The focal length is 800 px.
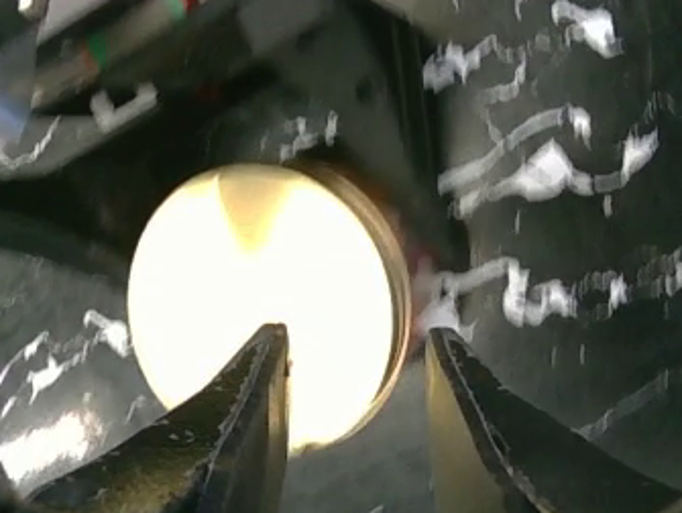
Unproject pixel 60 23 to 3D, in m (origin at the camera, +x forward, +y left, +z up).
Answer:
(0.184, 0.065, 0.054)

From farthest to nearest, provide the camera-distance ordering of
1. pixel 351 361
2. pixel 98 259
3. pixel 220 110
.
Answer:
pixel 220 110
pixel 98 259
pixel 351 361

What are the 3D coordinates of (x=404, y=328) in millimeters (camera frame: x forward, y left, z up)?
(227, -18, -20)

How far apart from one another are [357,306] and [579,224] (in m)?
0.089

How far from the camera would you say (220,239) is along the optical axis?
223 mm

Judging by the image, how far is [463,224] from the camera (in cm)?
27.2

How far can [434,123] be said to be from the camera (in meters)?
0.270

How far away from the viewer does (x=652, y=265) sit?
0.255 metres

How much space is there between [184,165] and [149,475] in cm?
22.9

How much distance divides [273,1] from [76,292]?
0.188m

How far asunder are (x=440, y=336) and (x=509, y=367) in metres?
0.145

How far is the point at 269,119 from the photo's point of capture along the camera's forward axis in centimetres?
28.8

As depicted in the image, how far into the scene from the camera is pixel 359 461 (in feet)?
0.965

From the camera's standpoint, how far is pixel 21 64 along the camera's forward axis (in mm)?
152

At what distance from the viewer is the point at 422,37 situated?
0.879 feet

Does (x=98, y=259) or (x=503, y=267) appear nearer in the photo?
(x=98, y=259)

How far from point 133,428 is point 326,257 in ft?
0.487

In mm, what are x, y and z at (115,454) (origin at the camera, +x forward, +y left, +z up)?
(89, 25, -22)

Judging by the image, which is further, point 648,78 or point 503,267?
point 503,267

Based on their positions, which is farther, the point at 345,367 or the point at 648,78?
the point at 648,78

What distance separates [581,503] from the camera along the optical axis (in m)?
0.070

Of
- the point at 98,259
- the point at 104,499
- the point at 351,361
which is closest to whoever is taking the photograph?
the point at 104,499

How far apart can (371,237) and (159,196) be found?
4.29 inches
